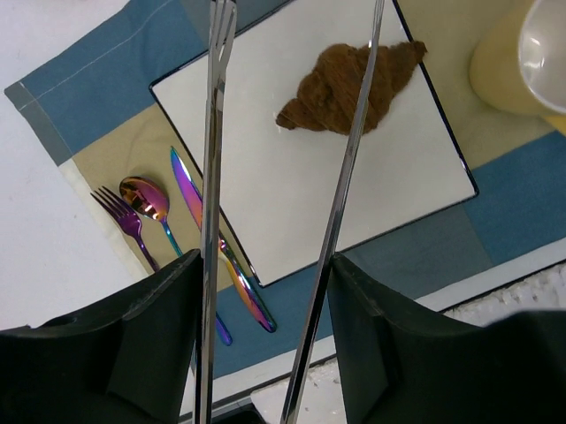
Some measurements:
**Question:** In the frame, are the gripper jaws left or right of the fork at pixel (124, 221)?
**Answer:** right

**Question:** Can you tell me which way the gripper should slide sideways to avoid the spoon at pixel (145, 200)?
**Answer:** right

